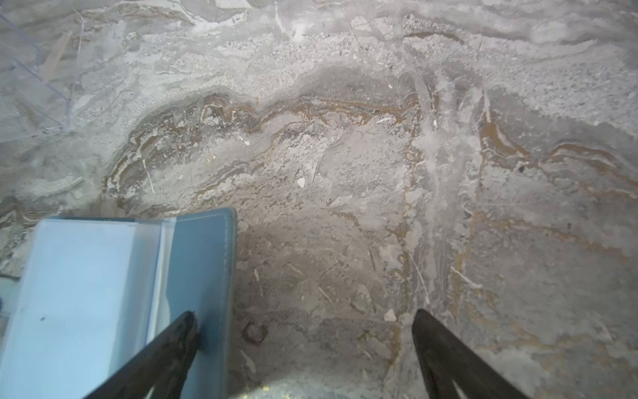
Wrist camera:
Q: I'd like the distance from the camera to the point at <54, 248>.
a) 80 mm
b) 122 mm
A: b
Q: I'm checking: the point at <374, 299> further than 200 mm from the camera?
a) No
b) Yes
A: a
Q: How far is the point at <397, 94> from where the picture was taken?
a) 150 mm
b) 214 mm
A: a
Q: In this picture, how far from the camera is the point at <279, 127>?
a) 289 mm
b) 153 mm
A: b
Q: How far away does the point at <48, 354> sit from the point where this was shot?
a) 431 mm
b) 109 mm
c) 172 mm
d) 272 mm
A: b
Q: How far off is the point at <374, 299> from the point at <279, 127>?
a) 116 mm
b) 21 mm
c) 37 mm
d) 65 mm
A: a
Q: In three-dimensional space, how far apart are the point at <60, 129> and the point at <397, 94>?
a) 2237 mm
b) 253 mm
c) 1082 mm
d) 524 mm
A: b
Q: Does the point at <60, 129> lie farther from the camera than the point at <296, 266>?
a) Yes
b) No
A: a
